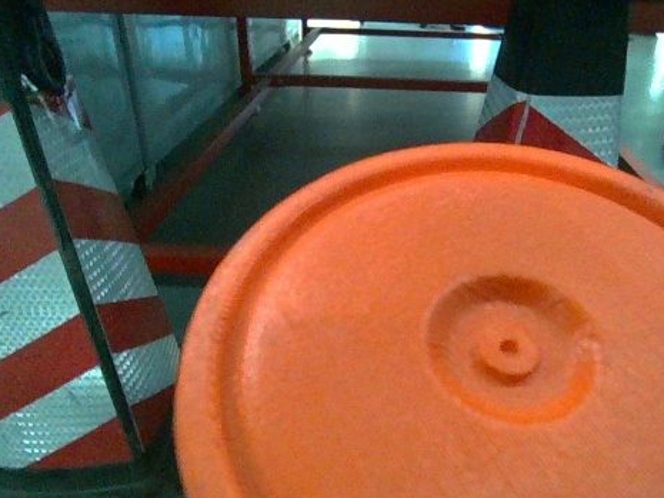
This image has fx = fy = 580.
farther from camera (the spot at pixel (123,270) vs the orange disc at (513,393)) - the spot at pixel (123,270)
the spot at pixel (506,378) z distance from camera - 7.6cm
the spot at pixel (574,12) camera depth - 51.1cm
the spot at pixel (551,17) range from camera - 51.4cm
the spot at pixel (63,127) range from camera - 57.7cm
